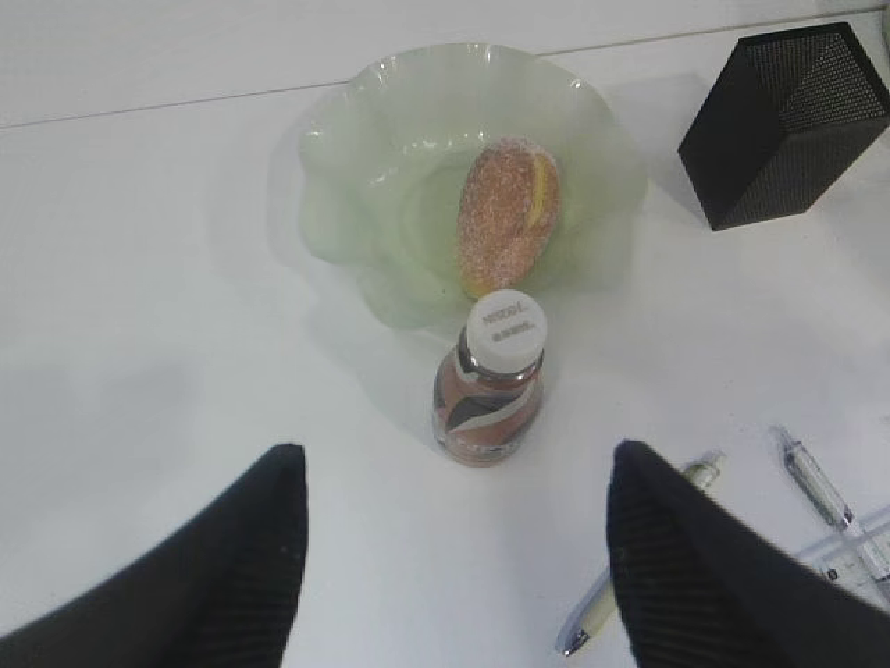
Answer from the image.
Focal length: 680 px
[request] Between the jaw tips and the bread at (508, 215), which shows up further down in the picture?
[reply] In the picture, the jaw tips appear further down.
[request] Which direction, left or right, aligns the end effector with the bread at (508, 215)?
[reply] Going by the photo, right.
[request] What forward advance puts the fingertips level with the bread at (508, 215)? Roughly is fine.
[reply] 30 cm along the approach axis.
